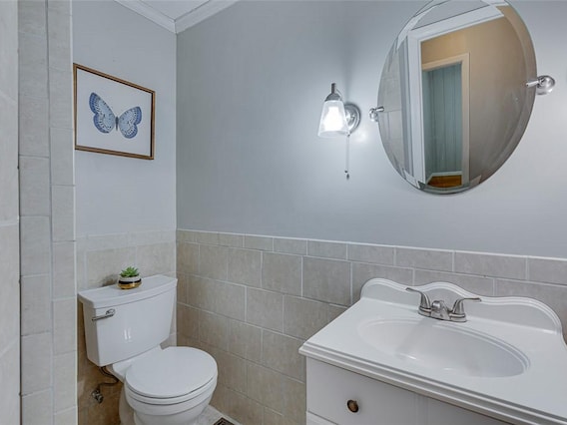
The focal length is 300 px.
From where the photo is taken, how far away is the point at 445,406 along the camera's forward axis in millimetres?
683

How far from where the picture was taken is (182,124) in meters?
2.05

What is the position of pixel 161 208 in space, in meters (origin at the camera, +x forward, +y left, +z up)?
(2.00, 0.78, 0.03)

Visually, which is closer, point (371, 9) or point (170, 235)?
point (371, 9)

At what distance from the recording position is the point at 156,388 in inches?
51.5

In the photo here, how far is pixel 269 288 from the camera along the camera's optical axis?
1.60 meters

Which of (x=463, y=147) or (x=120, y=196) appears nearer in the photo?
(x=463, y=147)

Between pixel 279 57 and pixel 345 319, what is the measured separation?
132cm

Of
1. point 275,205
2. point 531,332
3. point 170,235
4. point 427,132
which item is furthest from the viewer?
point 170,235

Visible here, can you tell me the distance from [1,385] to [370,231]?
1.16 metres

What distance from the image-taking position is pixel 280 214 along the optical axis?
1.58 metres

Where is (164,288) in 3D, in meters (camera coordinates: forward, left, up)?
(1.74, 0.67, -0.43)

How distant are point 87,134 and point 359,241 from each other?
4.93ft

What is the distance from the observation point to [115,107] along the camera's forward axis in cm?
176

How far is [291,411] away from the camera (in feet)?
4.95

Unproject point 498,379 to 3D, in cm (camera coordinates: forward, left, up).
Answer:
(69, -51, -39)

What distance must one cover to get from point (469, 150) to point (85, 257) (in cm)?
185

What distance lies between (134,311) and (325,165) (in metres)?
1.23

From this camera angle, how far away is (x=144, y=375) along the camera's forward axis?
1402 millimetres

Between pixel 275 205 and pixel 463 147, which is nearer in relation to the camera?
pixel 463 147

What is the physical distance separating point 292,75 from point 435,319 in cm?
127

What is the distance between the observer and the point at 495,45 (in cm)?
102

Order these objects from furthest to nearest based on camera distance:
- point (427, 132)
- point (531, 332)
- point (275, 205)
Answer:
point (275, 205), point (427, 132), point (531, 332)
